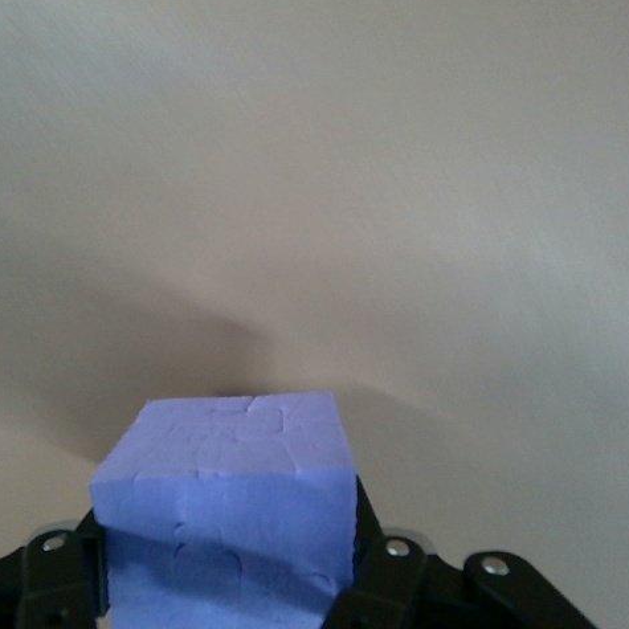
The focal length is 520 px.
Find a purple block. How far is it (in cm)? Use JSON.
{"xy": [224, 495], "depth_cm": 11.2}
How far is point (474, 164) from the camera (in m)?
0.185
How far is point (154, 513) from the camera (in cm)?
11.3
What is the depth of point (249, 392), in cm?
21.0
